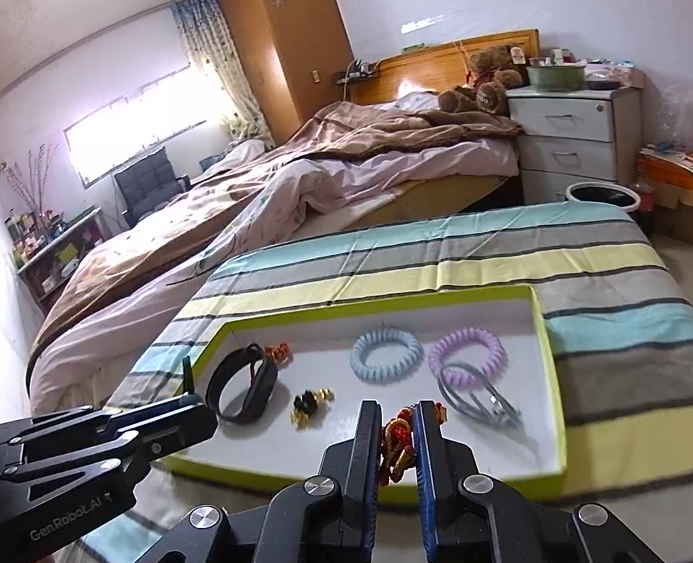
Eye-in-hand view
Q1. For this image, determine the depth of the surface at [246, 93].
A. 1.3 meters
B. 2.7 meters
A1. B

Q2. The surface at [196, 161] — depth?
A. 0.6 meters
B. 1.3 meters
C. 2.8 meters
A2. C

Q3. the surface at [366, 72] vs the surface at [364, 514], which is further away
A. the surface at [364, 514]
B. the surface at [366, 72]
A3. B

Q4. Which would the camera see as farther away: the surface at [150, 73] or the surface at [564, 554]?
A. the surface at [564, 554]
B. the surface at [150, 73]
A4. B

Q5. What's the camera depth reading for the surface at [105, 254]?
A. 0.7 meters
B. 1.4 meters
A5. B

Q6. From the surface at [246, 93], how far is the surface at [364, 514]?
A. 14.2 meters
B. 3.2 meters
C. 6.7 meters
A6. B

